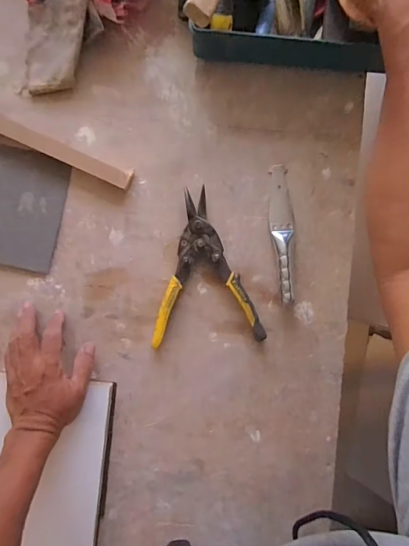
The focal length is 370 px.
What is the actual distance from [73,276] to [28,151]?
0.616 feet

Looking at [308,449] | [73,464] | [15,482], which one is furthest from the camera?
[308,449]

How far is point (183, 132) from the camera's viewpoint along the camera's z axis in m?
0.53

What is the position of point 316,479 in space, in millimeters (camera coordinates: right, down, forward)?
(171, 316, 560)

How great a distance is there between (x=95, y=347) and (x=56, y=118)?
1.093 ft

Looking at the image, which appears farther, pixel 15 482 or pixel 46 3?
pixel 46 3

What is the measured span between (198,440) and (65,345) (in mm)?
244

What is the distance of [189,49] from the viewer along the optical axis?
1.737 ft

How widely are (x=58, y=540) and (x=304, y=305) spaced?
459 mm

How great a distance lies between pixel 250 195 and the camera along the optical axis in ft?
1.77

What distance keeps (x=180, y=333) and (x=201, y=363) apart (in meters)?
0.06

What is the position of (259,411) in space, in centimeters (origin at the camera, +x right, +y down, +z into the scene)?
(8.3, 21.1, 55.6)

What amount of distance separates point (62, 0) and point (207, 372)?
0.55m

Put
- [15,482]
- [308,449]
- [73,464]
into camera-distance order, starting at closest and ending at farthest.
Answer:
[15,482], [73,464], [308,449]

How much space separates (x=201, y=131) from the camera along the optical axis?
1.753 feet

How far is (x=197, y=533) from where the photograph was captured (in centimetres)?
54.4

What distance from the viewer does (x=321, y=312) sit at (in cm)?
54.8

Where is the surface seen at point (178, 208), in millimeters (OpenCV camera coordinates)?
(-38, -95, 533)

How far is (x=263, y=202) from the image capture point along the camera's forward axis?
1.777 feet

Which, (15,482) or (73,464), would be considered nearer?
(15,482)

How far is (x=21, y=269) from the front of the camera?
529mm

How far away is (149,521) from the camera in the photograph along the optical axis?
0.54m
